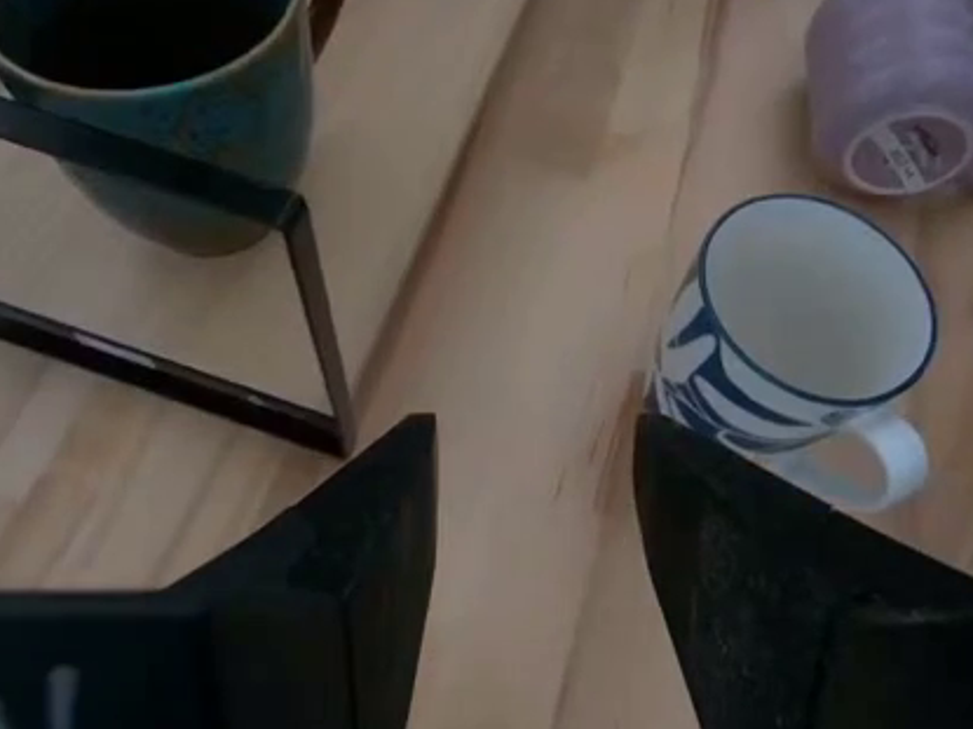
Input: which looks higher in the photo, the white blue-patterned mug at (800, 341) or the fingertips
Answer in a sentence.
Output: In the photo, the white blue-patterned mug at (800, 341) appears higher than the fingertips.
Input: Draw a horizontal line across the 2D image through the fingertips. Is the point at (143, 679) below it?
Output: Yes.
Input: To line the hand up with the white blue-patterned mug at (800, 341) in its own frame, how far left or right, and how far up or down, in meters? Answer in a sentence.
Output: Move 0.098m right and 0.037m down.
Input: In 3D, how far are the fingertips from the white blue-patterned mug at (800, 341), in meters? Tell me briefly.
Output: 0.176m, roughly.
